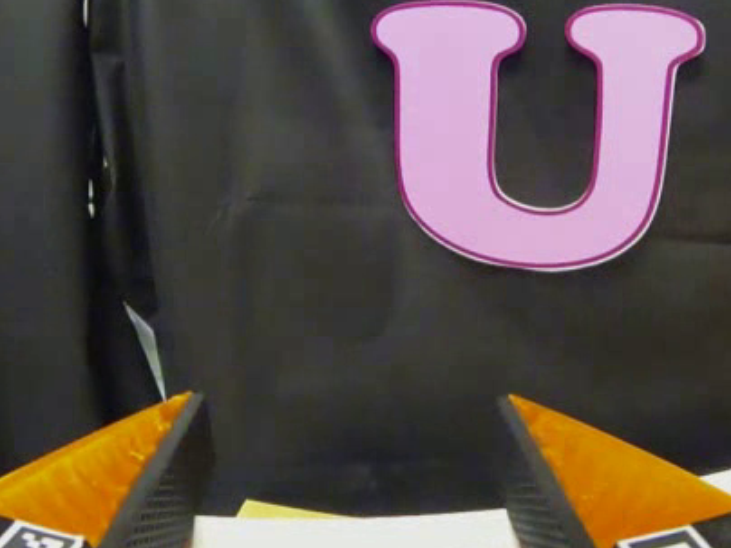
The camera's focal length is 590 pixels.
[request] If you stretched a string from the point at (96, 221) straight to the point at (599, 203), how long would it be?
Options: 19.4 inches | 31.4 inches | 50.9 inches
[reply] 19.4 inches
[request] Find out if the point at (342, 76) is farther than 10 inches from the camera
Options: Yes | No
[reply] Yes
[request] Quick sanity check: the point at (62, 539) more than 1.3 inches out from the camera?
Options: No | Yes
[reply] Yes
